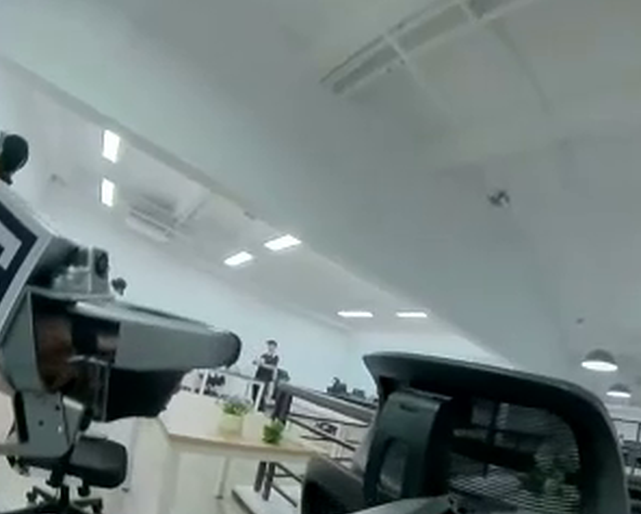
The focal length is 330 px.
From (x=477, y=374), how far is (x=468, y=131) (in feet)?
9.68

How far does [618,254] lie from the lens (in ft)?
8.86

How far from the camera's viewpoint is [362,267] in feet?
9.66

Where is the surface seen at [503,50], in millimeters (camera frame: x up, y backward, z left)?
(1529, -1970, -1125)

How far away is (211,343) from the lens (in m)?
0.21

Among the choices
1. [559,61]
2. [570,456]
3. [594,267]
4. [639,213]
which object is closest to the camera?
[570,456]

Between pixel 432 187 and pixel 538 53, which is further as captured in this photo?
pixel 432 187

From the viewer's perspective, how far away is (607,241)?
2688mm

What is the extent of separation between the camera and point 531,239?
3346 millimetres

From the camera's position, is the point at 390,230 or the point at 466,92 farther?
the point at 390,230

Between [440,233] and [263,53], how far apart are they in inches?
88.24

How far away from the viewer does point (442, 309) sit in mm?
3266

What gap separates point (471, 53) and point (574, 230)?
220.0cm

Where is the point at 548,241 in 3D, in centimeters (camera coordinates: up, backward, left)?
(29.6, -320.4, -257.5)

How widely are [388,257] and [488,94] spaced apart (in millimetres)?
1628

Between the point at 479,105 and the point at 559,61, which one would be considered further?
the point at 479,105

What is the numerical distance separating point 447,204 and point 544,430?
10.925ft

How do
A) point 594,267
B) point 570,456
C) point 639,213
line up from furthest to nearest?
point 594,267, point 639,213, point 570,456

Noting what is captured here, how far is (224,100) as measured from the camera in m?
2.47

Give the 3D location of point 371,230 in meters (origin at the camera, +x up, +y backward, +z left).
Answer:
(0.237, -2.970, -0.440)

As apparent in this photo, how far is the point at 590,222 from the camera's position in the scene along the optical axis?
267.4cm

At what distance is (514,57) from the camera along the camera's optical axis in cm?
196.9

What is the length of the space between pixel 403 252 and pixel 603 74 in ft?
7.33
